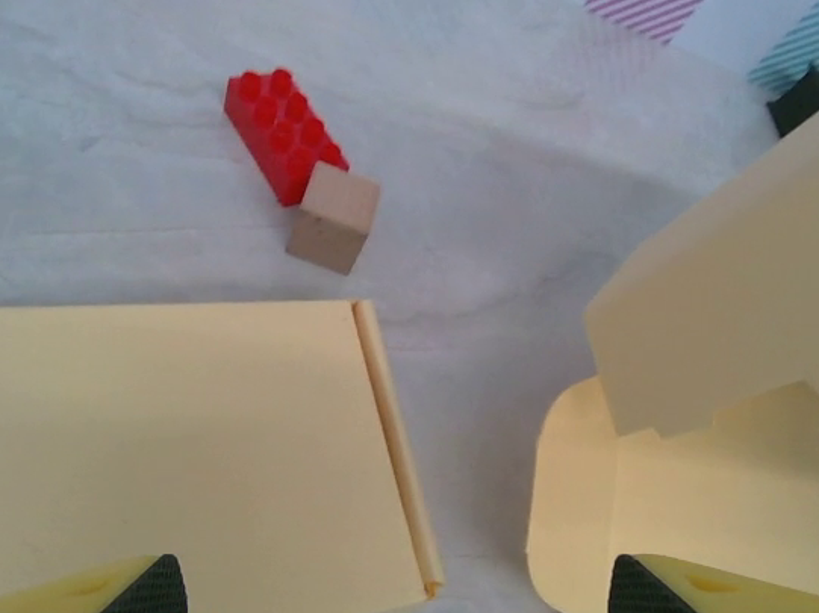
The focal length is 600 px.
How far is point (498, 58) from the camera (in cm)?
40.0
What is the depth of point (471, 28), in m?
0.405
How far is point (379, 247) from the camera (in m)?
0.283
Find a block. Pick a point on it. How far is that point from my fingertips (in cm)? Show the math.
Where the fingertips would meet: at (396, 587), depth ≈ 9.3 cm
Block: at (341, 202), depth ≈ 24.6 cm
Ahead = object depth - fingertip depth = 24.6 - 9.3 = 15.3 cm
Right of the fingertips ≈ -2.1 cm
Down from the fingertips ≈ -10.1 cm
Straight-line distance = √(ahead² + right² + down²) = √(15.3² + (-2.1)² + (-10.1)²) = 18.5 cm
